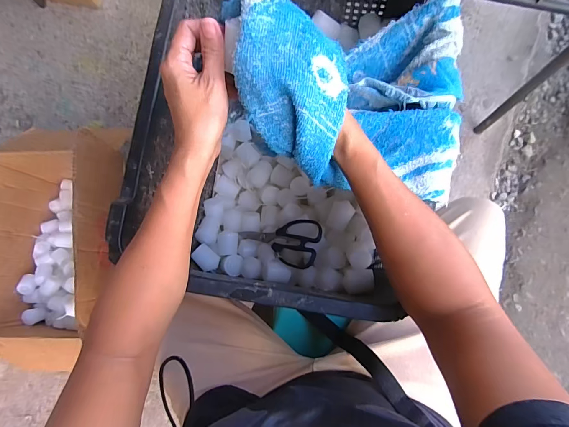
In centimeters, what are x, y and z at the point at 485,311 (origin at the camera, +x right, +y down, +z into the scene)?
(16.3, 8.0, 26.0)

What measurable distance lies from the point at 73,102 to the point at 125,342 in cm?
108.1

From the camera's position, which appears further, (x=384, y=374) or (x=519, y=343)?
(x=384, y=374)

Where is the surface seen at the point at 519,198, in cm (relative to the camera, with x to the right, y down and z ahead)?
(69.4, -3.9, 97.7)

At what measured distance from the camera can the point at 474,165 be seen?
990 millimetres

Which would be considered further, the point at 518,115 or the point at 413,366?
the point at 518,115

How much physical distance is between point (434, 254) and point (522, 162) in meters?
0.94

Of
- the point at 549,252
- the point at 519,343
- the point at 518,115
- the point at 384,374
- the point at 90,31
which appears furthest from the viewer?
the point at 90,31

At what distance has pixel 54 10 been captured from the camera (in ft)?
3.84

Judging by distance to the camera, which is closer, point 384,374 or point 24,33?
point 384,374

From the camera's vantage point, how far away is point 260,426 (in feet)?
0.85

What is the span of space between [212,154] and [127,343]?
0.20m

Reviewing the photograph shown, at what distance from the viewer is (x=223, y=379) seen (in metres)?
0.43

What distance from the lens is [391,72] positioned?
46.3cm

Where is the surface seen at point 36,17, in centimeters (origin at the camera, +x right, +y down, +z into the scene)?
(-83.5, -65.1, 117.8)

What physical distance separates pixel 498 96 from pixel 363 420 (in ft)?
3.61

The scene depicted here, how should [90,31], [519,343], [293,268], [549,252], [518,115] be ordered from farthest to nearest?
[90,31]
[518,115]
[549,252]
[293,268]
[519,343]

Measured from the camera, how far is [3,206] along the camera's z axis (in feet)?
2.67

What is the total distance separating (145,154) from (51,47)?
107.2 centimetres

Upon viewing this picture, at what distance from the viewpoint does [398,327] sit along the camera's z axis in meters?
0.44

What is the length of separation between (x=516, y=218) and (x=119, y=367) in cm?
106.2

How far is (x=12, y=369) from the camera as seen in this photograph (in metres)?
1.02

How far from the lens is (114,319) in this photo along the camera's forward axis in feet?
0.98
